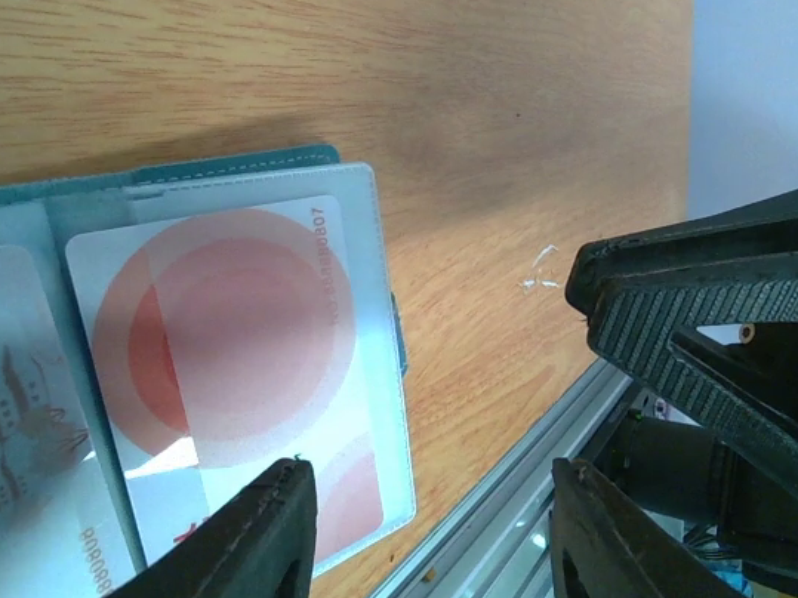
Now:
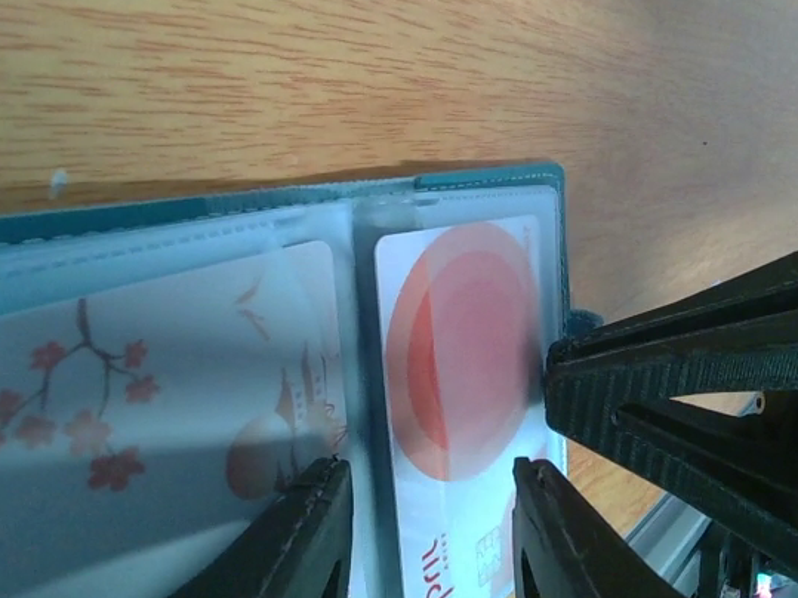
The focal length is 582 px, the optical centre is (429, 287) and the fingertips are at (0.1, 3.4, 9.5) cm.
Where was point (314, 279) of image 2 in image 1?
[9, 282]
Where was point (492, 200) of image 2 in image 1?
[254, 185]
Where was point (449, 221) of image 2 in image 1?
[183, 212]
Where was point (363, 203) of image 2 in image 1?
[57, 202]
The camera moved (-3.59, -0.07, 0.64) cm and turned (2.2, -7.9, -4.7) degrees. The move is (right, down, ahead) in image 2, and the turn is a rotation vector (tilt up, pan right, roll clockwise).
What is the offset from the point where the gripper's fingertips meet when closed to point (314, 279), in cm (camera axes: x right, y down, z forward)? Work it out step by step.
Same point in image 1: (9, 282)
Lens distortion: small
Corrected for the turn = (9, 282) rotated by (-2.2, 7.9, 4.7) degrees = (122, 275)
Parallax in x = 122 - 314 = -192 px
Pixels from centre = 122 - 429 = -307 px
Depth = (focal length * move right - pixels from centre * move ahead) / parallax = (582 * (-3.59) - (-307) * 0.64) / (-192) = (-2089.38 - (-196.48)) / (-192) = -1892.9 / (-192) = 9.9 cm
Right of the camera = (x - centre x) * depth / focal length = (314 - 429) * 9.9 / 582 = -2.0 cm
Down from the camera = (y - centre y) * depth / focal length = (279 - 287) * 9.9 / 582 = -0.1 cm
Offset = (right, down, depth) - fingertips = (-2.0, -0.1, 9.9) - (0.1, 3.4, 9.5) = (-2.1, -3.5, 0.4) cm
Between the fingers? no
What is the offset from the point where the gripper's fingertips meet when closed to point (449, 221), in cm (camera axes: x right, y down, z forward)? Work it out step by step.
Same point in image 1: (183, 212)
Lens distortion: small
Corrected for the turn = (183, 212) rotated by (-2.2, 7.9, 4.7) degrees = (279, 222)
Parallax in x = 279 - 449 = -170 px
Pixels from centre = 279 - 429 = -150 px
Depth = (focal length * move right - pixels from centre * move ahead) / parallax = (582 * (-3.59) - (-150) * 0.64) / (-170) = (-2089.38 - (-96)) / (-170) = -1993.38 / (-170) = 11.7 cm
Right of the camera = (x - centre x) * depth / focal length = (449 - 429) * 11.7 / 582 = 0.4 cm
Down from the camera = (y - centre y) * depth / focal length = (221 - 287) * 11.7 / 582 = -1.3 cm
Offset = (right, down, depth) - fingertips = (0.4, -1.3, 11.7) - (0.1, 3.4, 9.5) = (0.3, -4.7, 2.2) cm
Between the fingers? no
